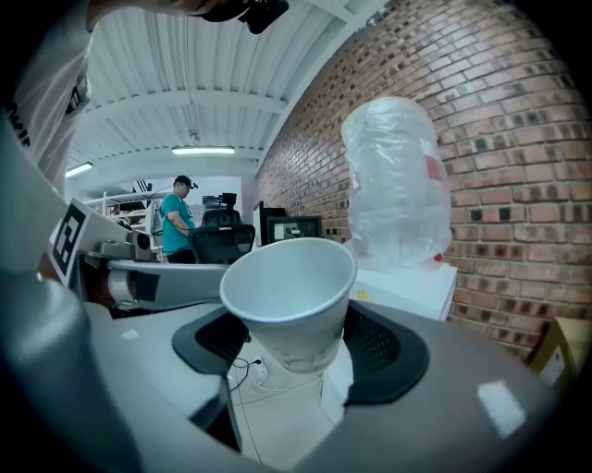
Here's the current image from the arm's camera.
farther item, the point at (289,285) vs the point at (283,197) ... the point at (283,197)
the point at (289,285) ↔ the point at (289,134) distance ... 6ft
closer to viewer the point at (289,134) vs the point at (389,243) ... the point at (389,243)
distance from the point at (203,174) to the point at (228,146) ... 4ft
